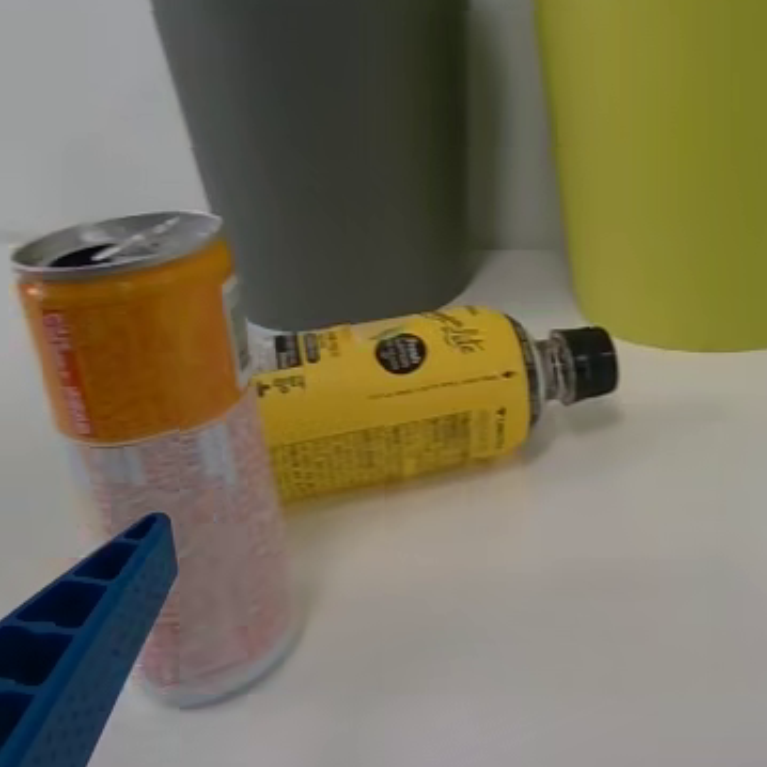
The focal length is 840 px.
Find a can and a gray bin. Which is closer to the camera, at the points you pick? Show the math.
Can: at (144, 353), depth: about 20.2 cm
Gray bin: at (325, 101), depth: about 46.1 cm
Depths: 20.2 < 46.1
Closer to the camera: can
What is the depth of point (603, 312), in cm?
47.6
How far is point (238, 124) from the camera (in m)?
0.471
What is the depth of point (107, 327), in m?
0.198
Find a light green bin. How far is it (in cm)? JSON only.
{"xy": [716, 86], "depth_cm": 39.2}
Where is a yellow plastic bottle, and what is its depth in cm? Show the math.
Pixel: (336, 409)
Edges: (424, 314), (454, 469)
Span in the image = sqrt((454 - 424)^2 + (469 - 314)^2) = 158 px
True span: about 6.4 cm
Distance = focal length * true span / span in the image = 840 * 6.4 / 158 = 34.0 cm
